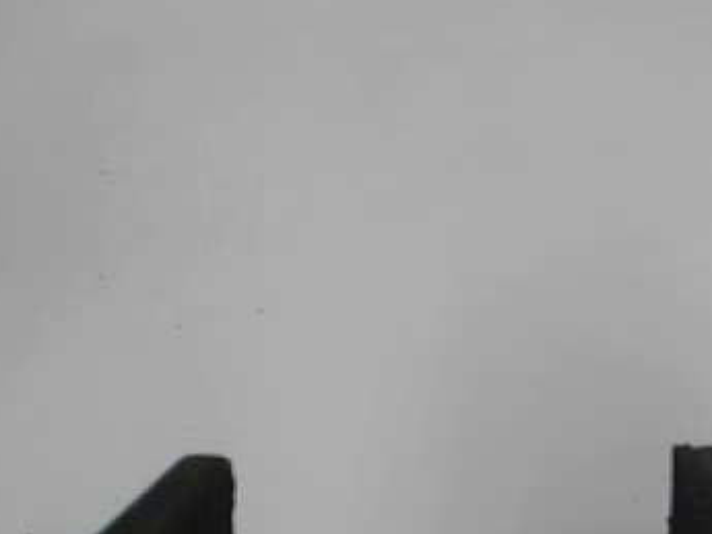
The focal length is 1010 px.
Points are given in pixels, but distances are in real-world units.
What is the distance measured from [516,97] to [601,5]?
0.285 ft

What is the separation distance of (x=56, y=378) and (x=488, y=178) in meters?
0.204

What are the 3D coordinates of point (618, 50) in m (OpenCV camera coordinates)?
(0.134, -0.111, 0.516)

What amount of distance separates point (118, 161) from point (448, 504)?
0.750 feet

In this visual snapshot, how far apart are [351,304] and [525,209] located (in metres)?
0.093

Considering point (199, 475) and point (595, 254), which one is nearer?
point (199, 475)

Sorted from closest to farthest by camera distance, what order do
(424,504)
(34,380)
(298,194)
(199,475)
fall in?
(199,475)
(424,504)
(34,380)
(298,194)

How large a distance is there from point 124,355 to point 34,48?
199mm

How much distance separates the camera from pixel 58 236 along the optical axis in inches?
18.03

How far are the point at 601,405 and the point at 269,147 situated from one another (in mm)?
200

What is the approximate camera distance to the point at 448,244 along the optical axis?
1.452 ft

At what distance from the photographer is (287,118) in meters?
0.496

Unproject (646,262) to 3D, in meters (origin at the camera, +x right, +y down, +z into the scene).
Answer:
(0.126, -0.002, 0.430)

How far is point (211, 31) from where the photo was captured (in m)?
0.539

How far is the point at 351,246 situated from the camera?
1.460 feet

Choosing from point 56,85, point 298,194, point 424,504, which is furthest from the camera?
point 56,85

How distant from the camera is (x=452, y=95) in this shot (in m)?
0.501

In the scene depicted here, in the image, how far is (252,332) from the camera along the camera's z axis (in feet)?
1.375

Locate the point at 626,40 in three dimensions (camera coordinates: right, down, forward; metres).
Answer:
(0.140, -0.118, 0.520)

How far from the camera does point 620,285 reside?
423 millimetres

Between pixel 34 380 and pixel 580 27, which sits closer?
pixel 34 380

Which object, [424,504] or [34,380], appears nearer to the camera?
[424,504]

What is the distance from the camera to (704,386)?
389 mm
